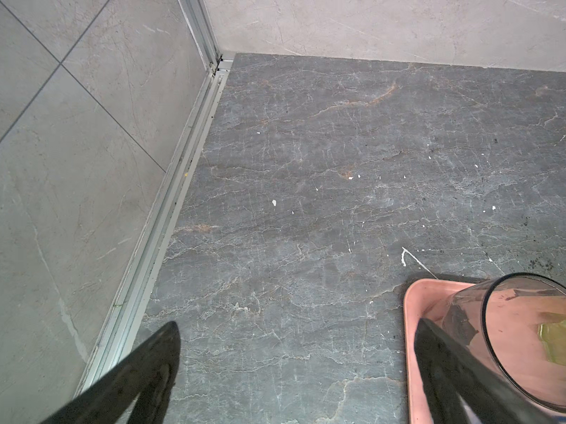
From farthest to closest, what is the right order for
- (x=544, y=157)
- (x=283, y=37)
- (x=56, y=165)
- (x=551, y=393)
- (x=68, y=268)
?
(x=283, y=37) → (x=544, y=157) → (x=68, y=268) → (x=56, y=165) → (x=551, y=393)

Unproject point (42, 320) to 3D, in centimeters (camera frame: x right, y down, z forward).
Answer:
(-28.3, 11.9, 30.7)

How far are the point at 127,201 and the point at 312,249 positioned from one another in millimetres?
305

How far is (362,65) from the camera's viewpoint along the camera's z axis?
18.48 inches

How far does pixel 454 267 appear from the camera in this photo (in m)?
0.316

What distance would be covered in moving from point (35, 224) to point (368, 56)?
0.591 meters

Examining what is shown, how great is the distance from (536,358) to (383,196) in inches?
8.96

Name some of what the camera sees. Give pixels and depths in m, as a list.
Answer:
- aluminium rail (164, 228): 0.400 m
- dark stone tabletop (325, 184): 0.382 m

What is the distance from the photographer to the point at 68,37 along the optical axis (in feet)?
0.921

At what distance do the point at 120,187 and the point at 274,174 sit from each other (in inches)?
9.35

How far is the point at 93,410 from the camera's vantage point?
6.3 centimetres

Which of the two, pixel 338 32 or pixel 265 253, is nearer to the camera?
pixel 265 253

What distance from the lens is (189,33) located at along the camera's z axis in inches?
19.31

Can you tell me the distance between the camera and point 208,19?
1.626 ft

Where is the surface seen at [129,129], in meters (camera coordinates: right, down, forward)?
(-0.238, -0.121, 0.383)

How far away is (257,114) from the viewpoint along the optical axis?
45.0cm

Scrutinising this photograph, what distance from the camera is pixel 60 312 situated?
0.326m

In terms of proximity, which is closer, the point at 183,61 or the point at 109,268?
the point at 109,268
